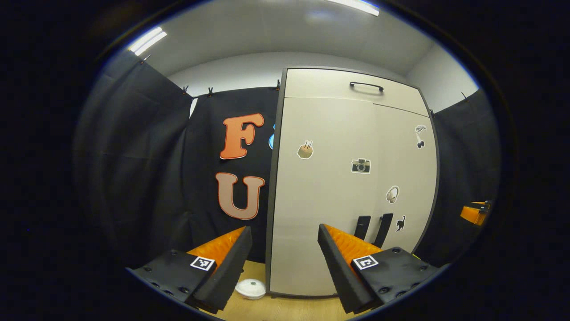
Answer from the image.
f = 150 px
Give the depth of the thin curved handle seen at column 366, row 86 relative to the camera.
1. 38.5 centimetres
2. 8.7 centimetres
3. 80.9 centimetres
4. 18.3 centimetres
1. 38.5 centimetres
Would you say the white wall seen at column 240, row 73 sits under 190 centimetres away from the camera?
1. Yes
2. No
1. Yes
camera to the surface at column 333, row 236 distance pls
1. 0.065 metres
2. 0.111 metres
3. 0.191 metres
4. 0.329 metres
2. 0.111 metres
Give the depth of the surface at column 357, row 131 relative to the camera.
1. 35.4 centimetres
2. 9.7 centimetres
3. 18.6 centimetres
1. 35.4 centimetres
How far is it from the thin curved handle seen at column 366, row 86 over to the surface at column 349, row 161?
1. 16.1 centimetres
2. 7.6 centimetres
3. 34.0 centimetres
3. 34.0 centimetres
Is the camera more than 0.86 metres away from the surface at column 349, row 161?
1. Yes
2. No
2. No
